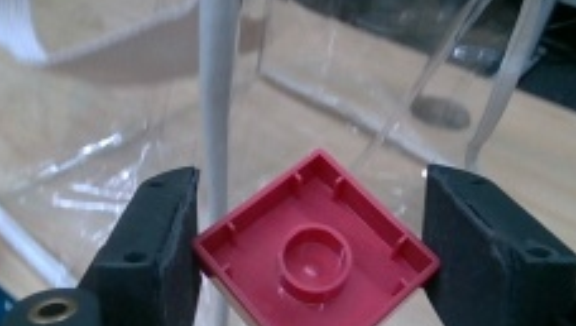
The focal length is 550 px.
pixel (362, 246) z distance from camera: 0.09 metres
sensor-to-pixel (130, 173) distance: 0.35 metres
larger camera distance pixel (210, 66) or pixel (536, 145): pixel (536, 145)
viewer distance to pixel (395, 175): 0.38 metres
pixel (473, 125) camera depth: 0.43 metres
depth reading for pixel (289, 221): 0.09 metres
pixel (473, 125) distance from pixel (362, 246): 0.37 metres
